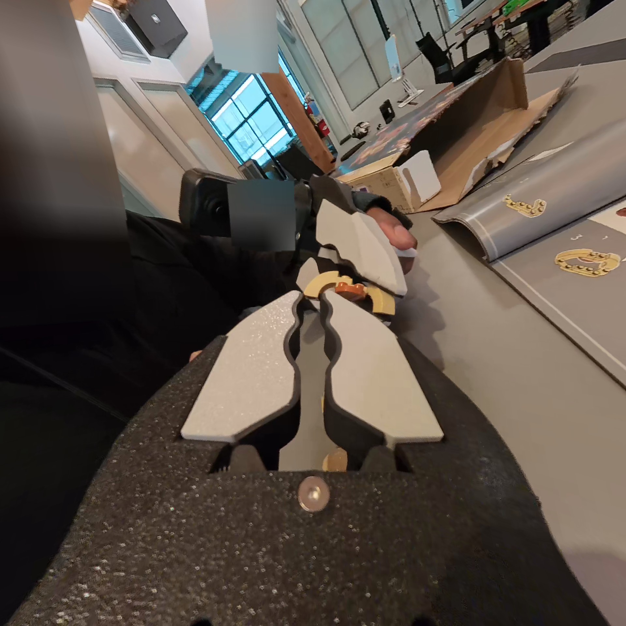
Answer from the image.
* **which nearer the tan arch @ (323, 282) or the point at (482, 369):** the tan arch @ (323, 282)
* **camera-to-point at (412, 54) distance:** 425 cm
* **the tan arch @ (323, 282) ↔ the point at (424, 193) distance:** 32 cm
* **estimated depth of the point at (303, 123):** 259 cm
